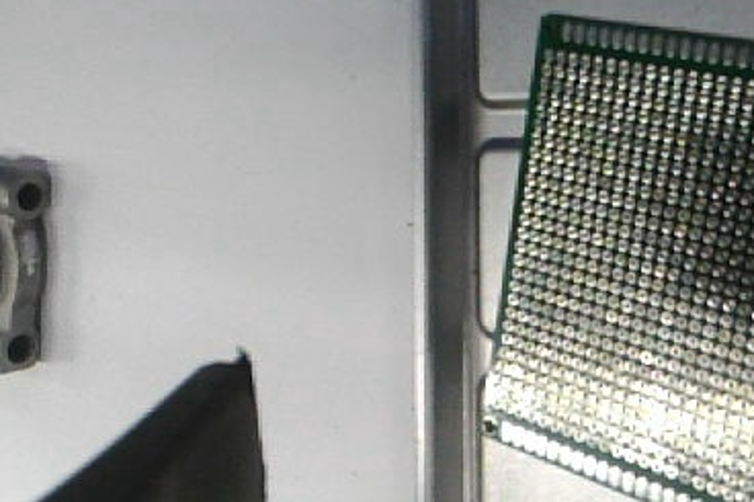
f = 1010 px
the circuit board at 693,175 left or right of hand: right
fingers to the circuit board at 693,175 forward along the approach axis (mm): 58
